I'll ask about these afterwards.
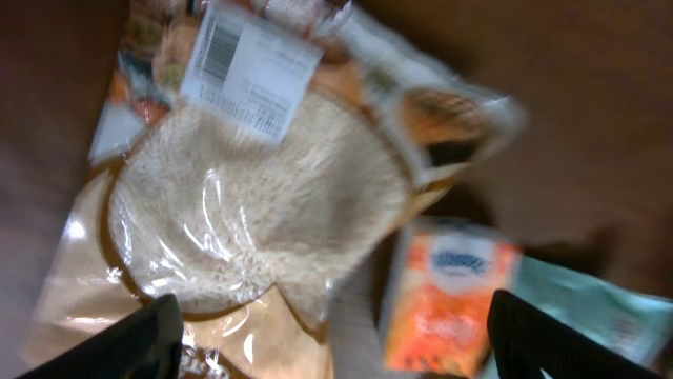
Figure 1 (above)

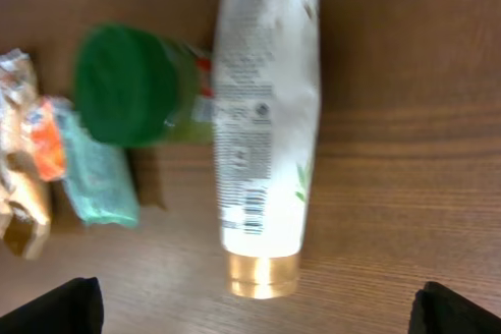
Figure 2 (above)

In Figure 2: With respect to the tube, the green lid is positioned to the left in the frame.
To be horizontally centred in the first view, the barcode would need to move right.
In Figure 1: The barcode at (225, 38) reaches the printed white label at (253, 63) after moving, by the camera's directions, 11 millimeters to the right, 10 millimeters down and 2 millimeters forward.
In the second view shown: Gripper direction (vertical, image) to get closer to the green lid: up.
